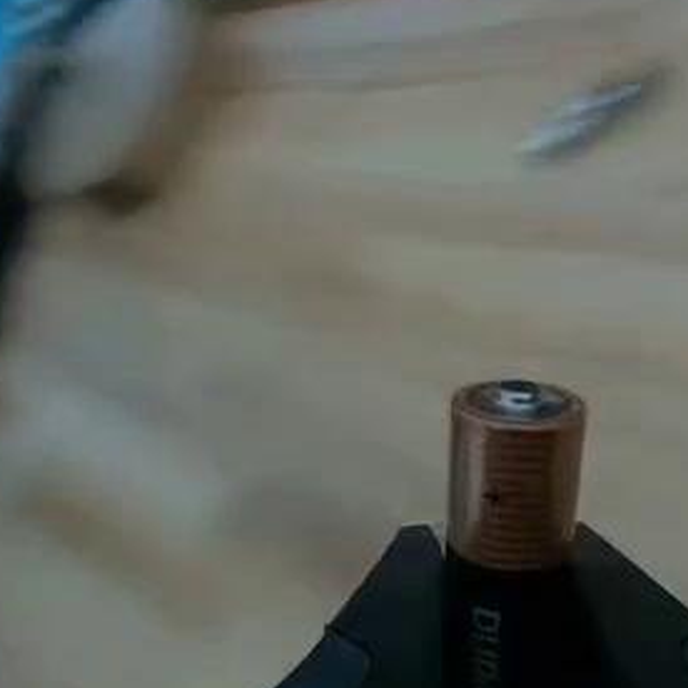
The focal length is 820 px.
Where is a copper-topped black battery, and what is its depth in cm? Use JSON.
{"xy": [507, 524], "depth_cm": 8.2}
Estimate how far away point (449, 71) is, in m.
0.34
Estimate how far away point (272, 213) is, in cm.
38.3
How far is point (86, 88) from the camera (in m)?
0.48
